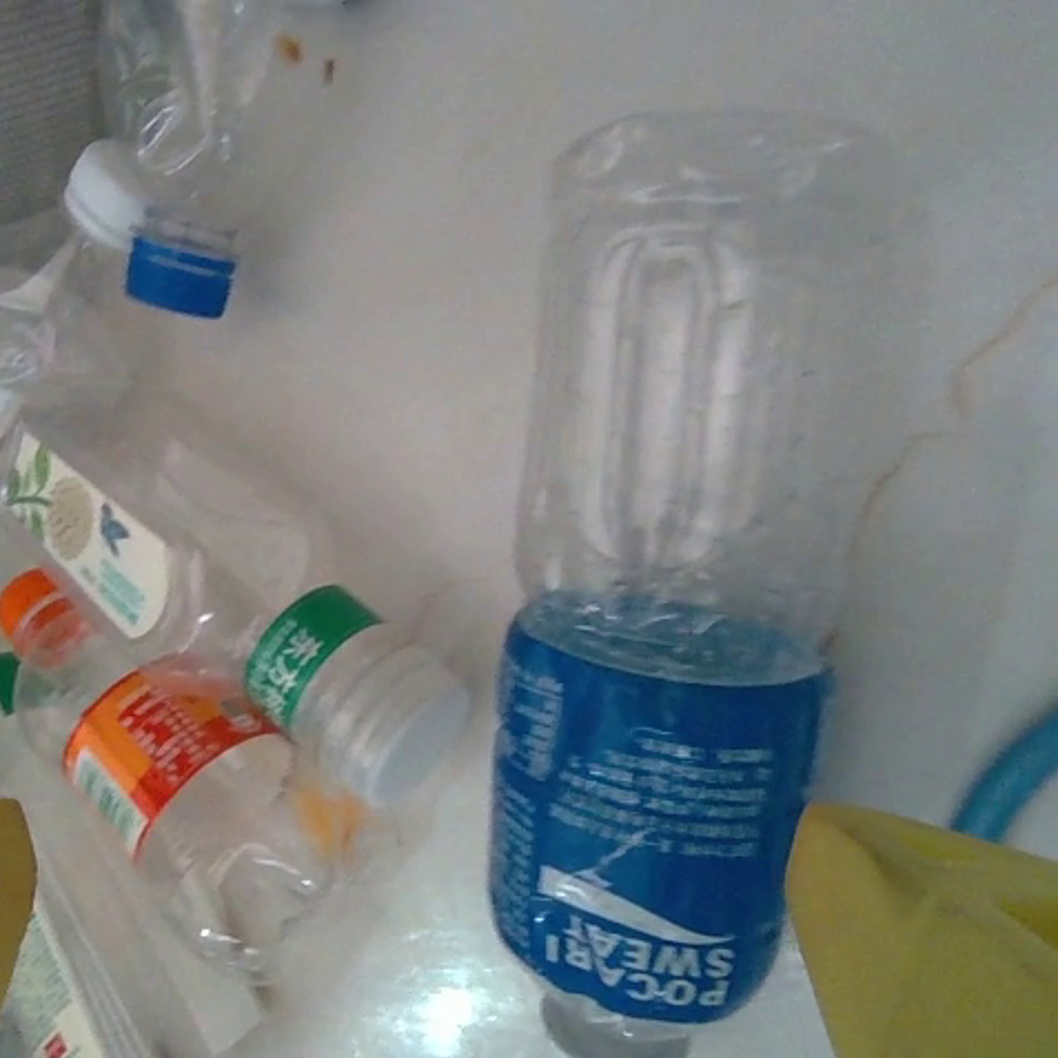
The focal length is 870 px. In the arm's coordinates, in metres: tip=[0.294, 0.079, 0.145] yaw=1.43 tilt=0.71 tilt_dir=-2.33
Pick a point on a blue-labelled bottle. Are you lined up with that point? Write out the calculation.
Blue-labelled bottle: pixel (659, 666)
Spot straight below the gripper: (642, 701)
Gap right in the picture ≈ 0.001 m
Gap up in the picture ≈ 0.006 m
Picture right, in the arm's axes = (cos(yaw), sin(yaw)) = (cos(1.43), sin(1.43)) = (0.140, 0.990)
Picture up, in the arm's axes = (-sin(yaw), cos(yaw)) = (-0.990, 0.140)
Move = gap right × picture right + gap up × picture up = 0.001 × (0.140, 0.990) + 0.006 × (-0.990, 0.140) = (-0.006, 0.002) m
Goal = tip + move = (0.294, 0.079) + (-0.006, 0.002) = (0.288, 0.081) m
Distance to move = √((-0.006)² + 0.002²) = 0.006 m
Lined up (within 0.02 m)? 0.006 < 0.02, so yes
